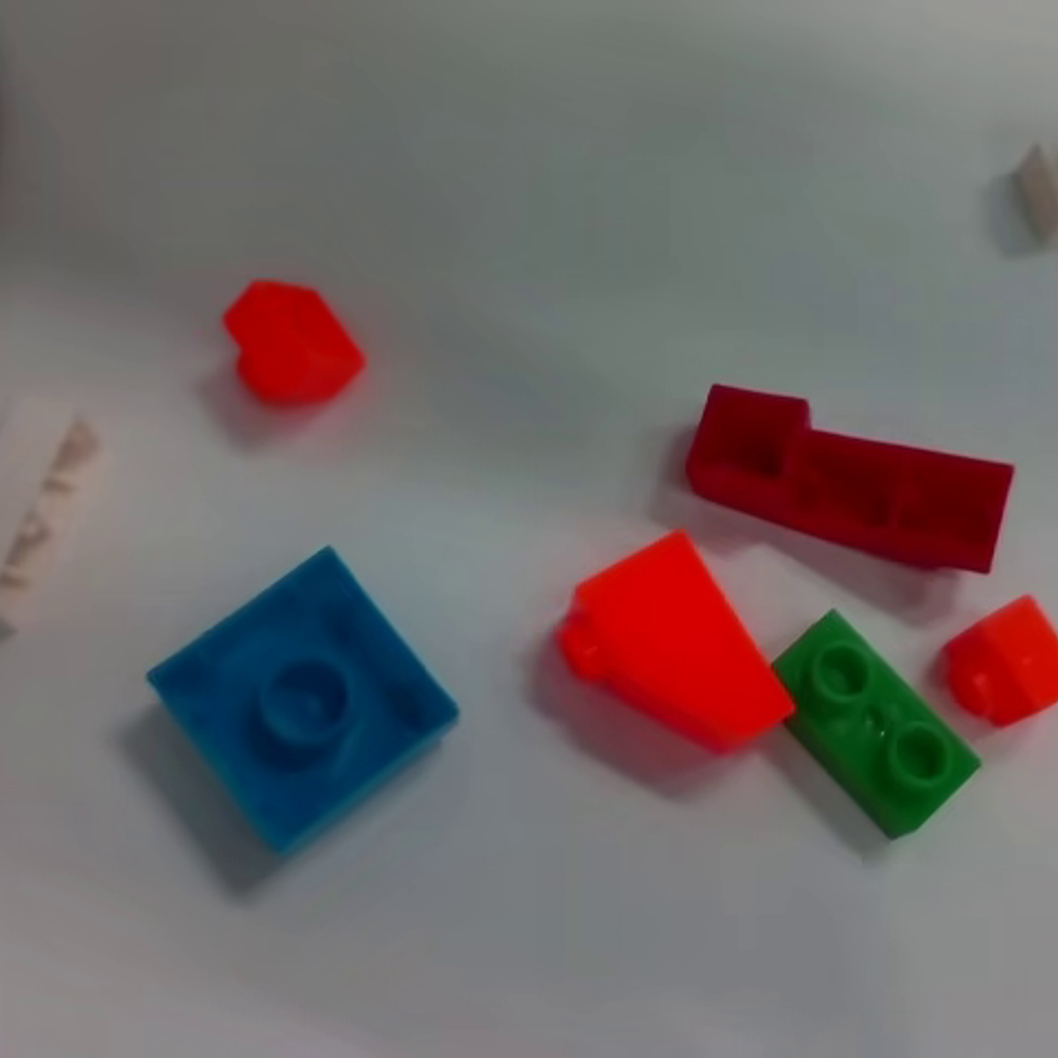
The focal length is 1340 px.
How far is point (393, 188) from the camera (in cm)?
23.2
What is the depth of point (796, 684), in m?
0.20
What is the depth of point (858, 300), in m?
0.23
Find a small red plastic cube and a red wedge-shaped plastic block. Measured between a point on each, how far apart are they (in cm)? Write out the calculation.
Small red plastic cube: pixel (298, 353), depth ≈ 20.4 cm
Red wedge-shaped plastic block: pixel (651, 629), depth ≈ 19.6 cm
Offset across the image ≈ 6.7 cm
Depth offset = 20.4 - 19.6 = 0.8 cm
Straight-line distance = √(offset across the image² + depth offset²) = √(6.7² + 0.8²) = 6.7 cm
